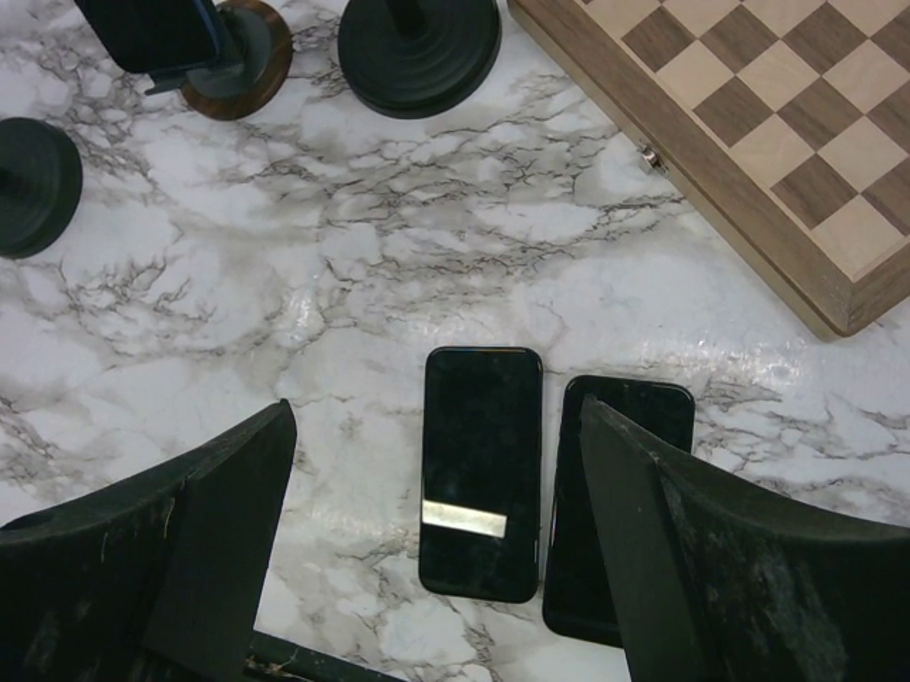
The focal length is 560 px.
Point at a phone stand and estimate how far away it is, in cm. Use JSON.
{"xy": [413, 56], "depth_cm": 36.1}
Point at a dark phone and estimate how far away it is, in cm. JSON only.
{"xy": [152, 36], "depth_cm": 33.2}
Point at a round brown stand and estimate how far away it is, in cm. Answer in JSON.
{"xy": [266, 81], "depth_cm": 39.6}
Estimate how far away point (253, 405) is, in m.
0.375
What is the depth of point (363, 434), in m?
0.356
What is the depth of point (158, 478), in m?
0.096
